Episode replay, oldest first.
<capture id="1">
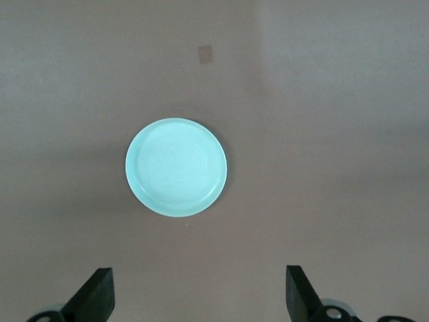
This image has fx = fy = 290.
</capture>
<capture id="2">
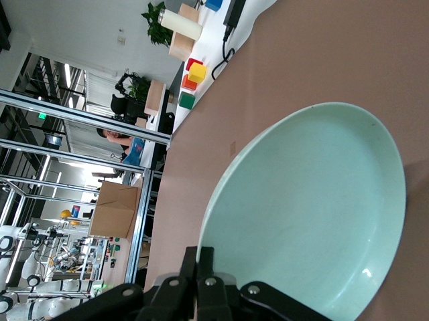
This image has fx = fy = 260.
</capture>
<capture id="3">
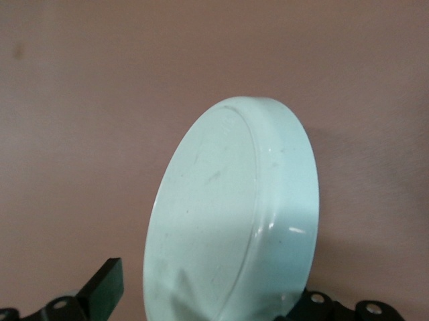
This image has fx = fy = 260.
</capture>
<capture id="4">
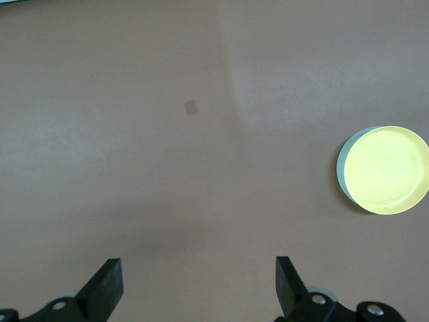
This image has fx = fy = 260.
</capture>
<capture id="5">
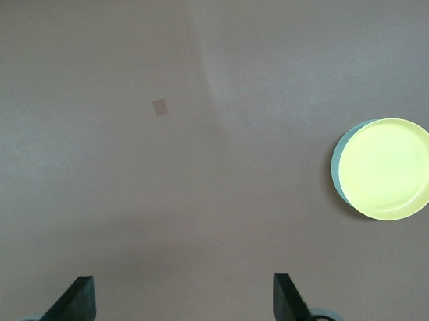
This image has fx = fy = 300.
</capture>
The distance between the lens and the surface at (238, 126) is 58 centimeters.
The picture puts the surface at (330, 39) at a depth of 57 centimeters.
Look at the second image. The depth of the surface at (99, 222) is 173 centimeters.
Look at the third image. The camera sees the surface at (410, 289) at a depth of 18 centimeters.
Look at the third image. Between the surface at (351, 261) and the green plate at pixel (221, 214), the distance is 13 centimeters.
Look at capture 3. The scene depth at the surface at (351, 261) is 19 centimeters.
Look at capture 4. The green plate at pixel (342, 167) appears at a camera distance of 55 centimeters.
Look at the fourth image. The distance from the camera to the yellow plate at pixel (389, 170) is 56 centimeters.
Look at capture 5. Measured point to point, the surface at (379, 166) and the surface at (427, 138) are 10 centimeters apart.
